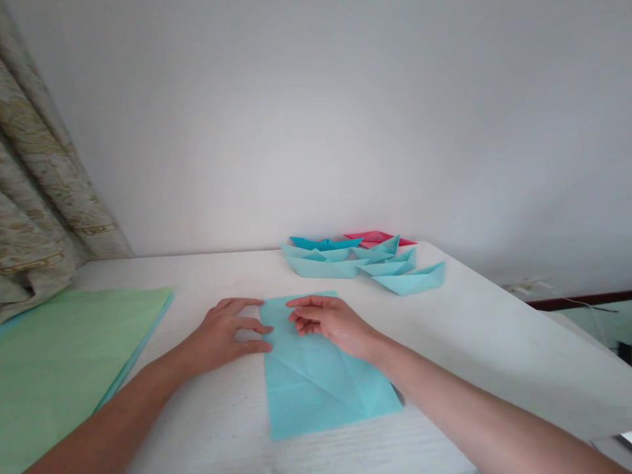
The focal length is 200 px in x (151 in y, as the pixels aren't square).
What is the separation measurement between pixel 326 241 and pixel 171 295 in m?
0.391

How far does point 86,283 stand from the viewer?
378 mm

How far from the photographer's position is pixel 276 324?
333 millimetres

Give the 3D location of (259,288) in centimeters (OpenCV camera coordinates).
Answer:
(-11.6, 13.7, 41.0)

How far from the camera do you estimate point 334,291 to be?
0.418 m

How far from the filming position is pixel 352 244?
55.5cm

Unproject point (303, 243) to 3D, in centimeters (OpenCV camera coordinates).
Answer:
(-3.5, 2.3, 55.0)

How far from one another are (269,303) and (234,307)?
7.7 cm

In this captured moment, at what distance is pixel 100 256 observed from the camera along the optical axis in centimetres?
41.6

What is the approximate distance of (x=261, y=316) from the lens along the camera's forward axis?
0.347m

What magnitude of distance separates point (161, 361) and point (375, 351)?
0.252m

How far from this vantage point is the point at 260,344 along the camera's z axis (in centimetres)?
28.8

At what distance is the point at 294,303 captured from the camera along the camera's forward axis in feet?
1.111

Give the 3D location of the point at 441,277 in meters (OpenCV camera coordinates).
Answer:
(0.260, 0.111, 0.475)

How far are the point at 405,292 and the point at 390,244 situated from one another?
16.3cm

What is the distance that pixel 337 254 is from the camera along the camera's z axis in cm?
50.3
